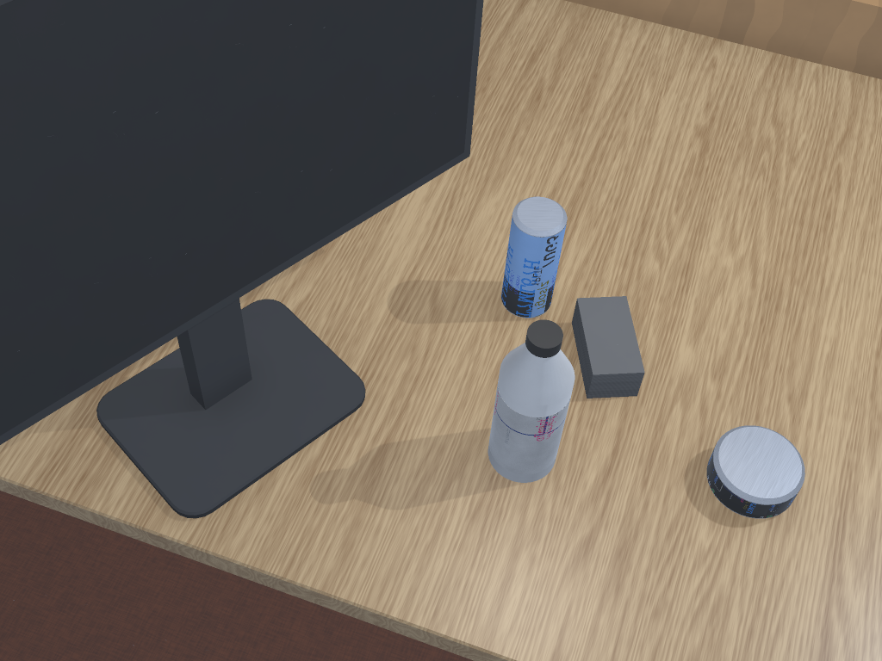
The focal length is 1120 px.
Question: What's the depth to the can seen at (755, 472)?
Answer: 1.027 m.

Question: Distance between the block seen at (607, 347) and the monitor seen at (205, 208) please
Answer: 0.431 m.

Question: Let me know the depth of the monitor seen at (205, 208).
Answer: 0.871 m.

